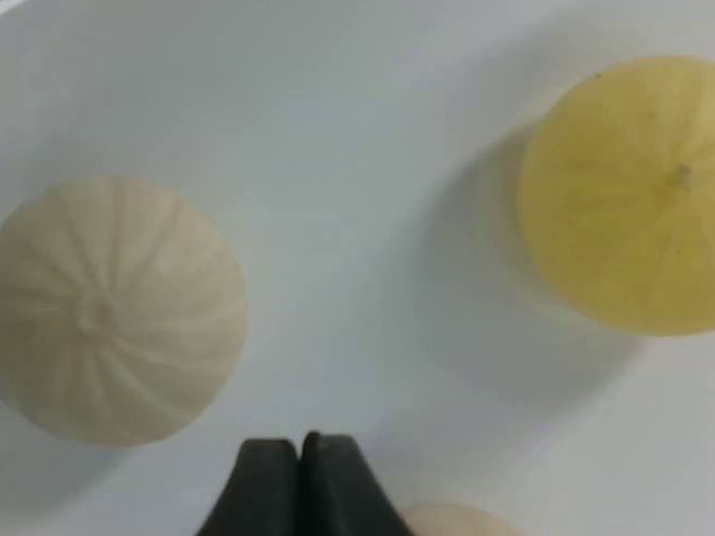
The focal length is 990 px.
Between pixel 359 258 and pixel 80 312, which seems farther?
pixel 359 258

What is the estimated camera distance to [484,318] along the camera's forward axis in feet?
0.742

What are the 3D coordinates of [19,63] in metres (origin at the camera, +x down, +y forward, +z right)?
(-0.043, 0.200, -0.070)

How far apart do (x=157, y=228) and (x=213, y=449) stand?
55 mm

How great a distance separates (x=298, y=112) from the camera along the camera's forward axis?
216 millimetres

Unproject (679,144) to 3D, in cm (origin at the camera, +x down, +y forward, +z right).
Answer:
(-2.4, 19.5, 6.0)

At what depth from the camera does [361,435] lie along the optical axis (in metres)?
0.222

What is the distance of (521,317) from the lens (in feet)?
0.747

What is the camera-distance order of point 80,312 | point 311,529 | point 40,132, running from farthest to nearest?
point 40,132 → point 80,312 → point 311,529

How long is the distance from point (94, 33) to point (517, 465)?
0.133 m

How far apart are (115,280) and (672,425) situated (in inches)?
5.25

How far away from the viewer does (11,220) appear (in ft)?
0.616

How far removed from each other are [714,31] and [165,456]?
158 millimetres

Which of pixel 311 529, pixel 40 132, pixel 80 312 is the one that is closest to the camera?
pixel 311 529

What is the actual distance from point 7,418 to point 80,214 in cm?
5.3

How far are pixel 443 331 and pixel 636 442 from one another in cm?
5.2

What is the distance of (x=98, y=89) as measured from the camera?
205mm

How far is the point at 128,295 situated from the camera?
0.179m

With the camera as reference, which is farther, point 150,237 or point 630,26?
point 630,26

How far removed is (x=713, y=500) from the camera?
0.238 m

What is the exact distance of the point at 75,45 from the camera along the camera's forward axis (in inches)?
7.98

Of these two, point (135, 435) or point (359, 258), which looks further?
point (359, 258)

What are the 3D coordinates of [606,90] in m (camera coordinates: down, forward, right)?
(-0.036, 0.205, 0.050)
